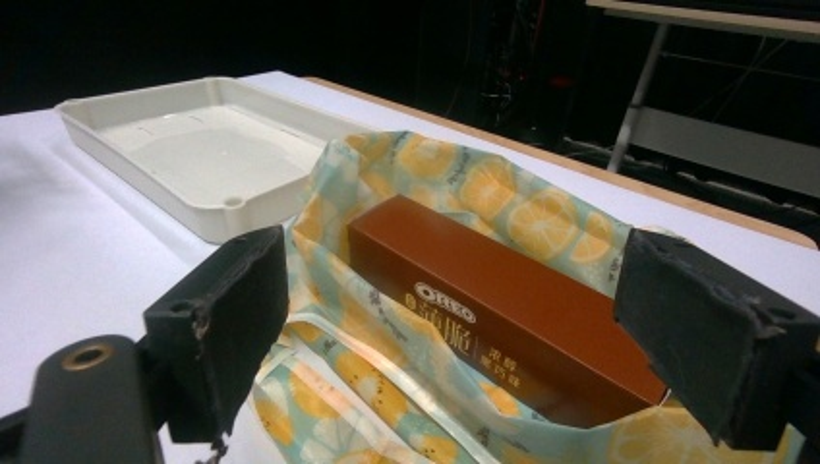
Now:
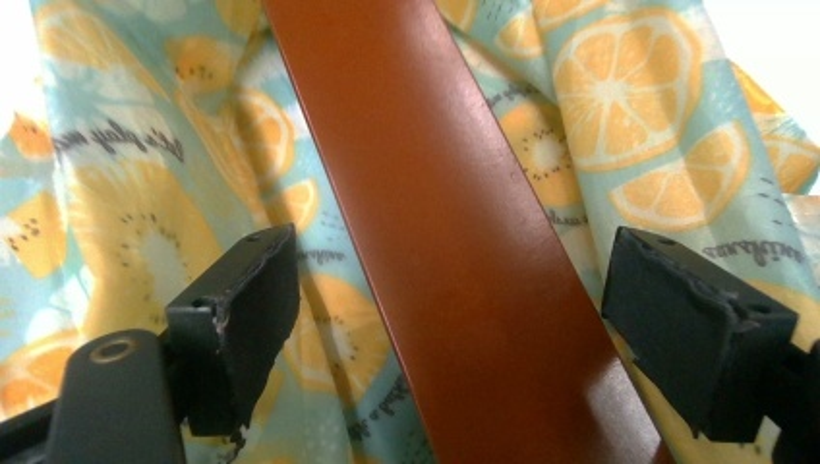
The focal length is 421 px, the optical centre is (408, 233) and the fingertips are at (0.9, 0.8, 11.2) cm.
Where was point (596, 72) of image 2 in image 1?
[528, 222]
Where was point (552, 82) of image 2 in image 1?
[509, 238]
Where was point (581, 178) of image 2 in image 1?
[551, 264]
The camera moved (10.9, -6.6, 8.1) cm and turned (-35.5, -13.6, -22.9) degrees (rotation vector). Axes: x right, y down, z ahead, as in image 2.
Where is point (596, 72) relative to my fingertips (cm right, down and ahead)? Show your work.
In image 1: (528, 222)
Lens distortion: small
With the camera's turn undone = (528, 222) rotated by (35.5, 13.6, 22.9) degrees = (743, 2)
Parallax in x = 743 - 596 = 147 px
Pixels from centre = 743 - 408 = 335 px
Depth = (focal length * move right - pixels from centre * move ahead) / parallax = (421 * 10.9 - 335 * 8.1) / 147 = (4588.9 - 2713.5) / 147 = 1875.4 / 147 = 12.8 cm
Right of the camera = (x - centre x) * depth / focal length = (596 - 408) * 12.8 / 421 = 5.7 cm
Down from the camera = (y - centre y) * depth / focal length = (72 - 233) * 12.8 / 421 = -4.9 cm
Offset = (right, down, depth) - fingertips = (5.7, -4.9, 12.8) - (0.9, 0.8, 11.2) = (4.8, -5.7, 1.6) cm
Is that point where the fingertips would close? no
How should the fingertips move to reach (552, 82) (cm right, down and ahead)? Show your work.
In image 1: (509, 238)
Lens distortion: small
With the camera's turn undone = (509, 238) rotated by (35.5, 13.6, 22.9) degrees = (704, 14)
Parallax in x = 704 - 552 = 152 px
Pixels from centre = 704 - 408 = 296 px
Depth = (focal length * move right - pixels from centre * move ahead) / parallax = (421 * 10.9 - 296 * 8.1) / 152 = (4588.9 - 2397.6) / 152 = 2191.3 / 152 = 14.4 cm
Right of the camera = (x - centre x) * depth / focal length = (552 - 408) * 14.4 / 421 = 4.9 cm
Down from the camera = (y - centre y) * depth / focal length = (82 - 233) * 14.4 / 421 = -5.2 cm
Offset = (right, down, depth) - fingertips = (4.9, -5.2, 14.4) - (0.9, 0.8, 11.2) = (4.0, -6.0, 3.2) cm
Is that point where the fingertips would close? no
